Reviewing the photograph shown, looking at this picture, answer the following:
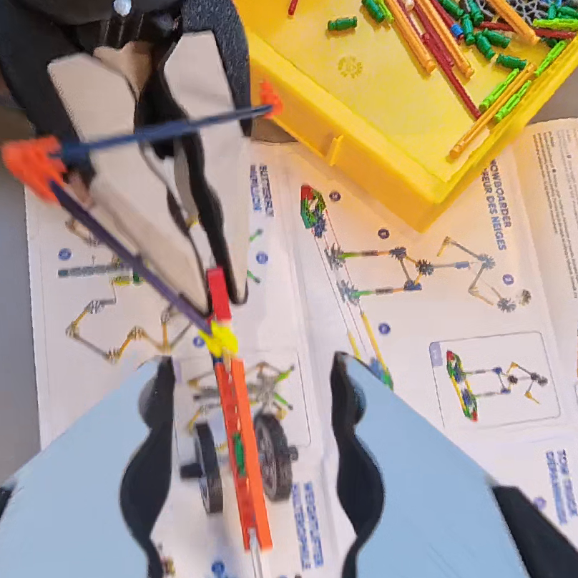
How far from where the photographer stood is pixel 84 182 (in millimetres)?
226

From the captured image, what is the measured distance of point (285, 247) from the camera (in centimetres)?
34.1

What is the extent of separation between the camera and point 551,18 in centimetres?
41.5

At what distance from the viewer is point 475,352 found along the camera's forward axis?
330mm

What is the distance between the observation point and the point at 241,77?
0.250m

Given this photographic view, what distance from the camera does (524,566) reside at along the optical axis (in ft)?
0.243
